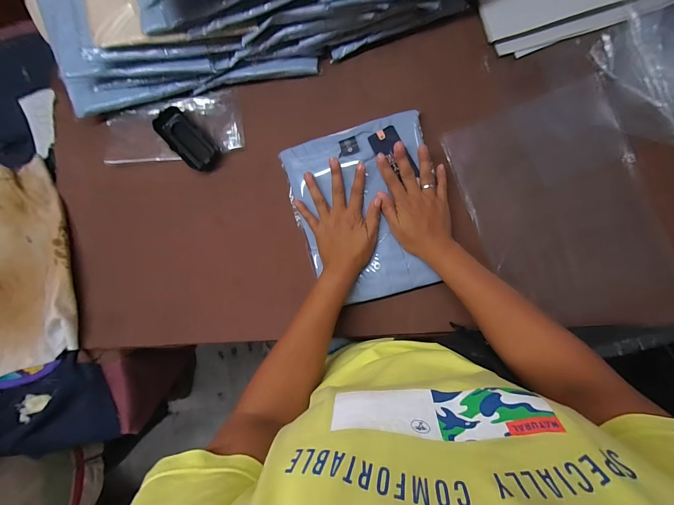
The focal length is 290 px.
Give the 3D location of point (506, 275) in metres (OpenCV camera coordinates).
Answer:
(0.256, 0.035, 0.444)

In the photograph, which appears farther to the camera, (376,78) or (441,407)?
(376,78)

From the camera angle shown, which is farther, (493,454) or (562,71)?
(562,71)

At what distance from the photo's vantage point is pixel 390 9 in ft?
1.31

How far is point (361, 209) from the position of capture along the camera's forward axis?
43.7cm

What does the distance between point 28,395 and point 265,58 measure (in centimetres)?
75.4

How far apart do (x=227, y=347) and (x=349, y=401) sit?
1357mm

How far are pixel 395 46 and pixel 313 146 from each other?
0.21 metres

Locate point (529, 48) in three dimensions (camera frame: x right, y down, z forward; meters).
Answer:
(0.289, -0.306, 0.442)

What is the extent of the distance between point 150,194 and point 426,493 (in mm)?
585

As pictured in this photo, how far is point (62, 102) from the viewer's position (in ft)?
1.76

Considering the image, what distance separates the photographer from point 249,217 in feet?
1.64

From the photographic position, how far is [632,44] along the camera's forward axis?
0.42m

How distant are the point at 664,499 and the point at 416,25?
55.6cm

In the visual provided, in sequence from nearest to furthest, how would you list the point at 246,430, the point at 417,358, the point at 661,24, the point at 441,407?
the point at 441,407
the point at 246,430
the point at 417,358
the point at 661,24

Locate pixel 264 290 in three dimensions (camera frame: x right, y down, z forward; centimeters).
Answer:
(-13.0, 6.9, 53.1)

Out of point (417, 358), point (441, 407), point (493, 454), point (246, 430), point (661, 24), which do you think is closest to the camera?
point (493, 454)

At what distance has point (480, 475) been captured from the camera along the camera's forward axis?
17.3cm

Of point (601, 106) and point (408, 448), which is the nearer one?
point (408, 448)

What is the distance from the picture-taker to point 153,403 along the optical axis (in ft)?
1.86

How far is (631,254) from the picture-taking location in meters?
0.42

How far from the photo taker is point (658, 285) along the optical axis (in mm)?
411

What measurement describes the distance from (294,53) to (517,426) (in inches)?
20.47
